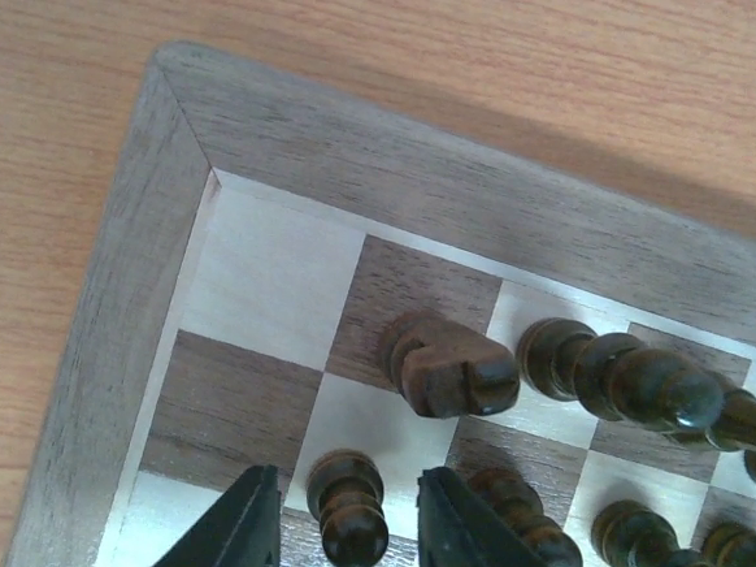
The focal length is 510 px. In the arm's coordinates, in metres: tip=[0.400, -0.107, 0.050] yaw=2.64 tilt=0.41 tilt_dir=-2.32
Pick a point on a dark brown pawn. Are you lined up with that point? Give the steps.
Dark brown pawn: at (344, 488)
Spot straight below the gripper: (349, 499)
Error right in the picture ≈ -0.001 m
Error up in the picture ≈ 0.002 m
Picture right, in the arm's axes = (cos(yaw), sin(yaw)) = (cos(2.64), sin(2.64)) = (-0.877, 0.481)
Picture up, in the arm's axes = (-sin(yaw), cos(yaw)) = (-0.481, -0.877)
Move = error right × picture right + error up × picture up = -0.001 × (-0.877, 0.481) + 0.002 × (-0.481, -0.877) = (0.000, -0.002) m
Target = tip + move = (0.400, -0.107) + (0.000, -0.002) = (0.400, -0.109) m
Distance to move = √(0.000² + (-0.002)²) = 0.002 m
Lined up (within 0.02 m)? 0.002 < 0.02, so yes
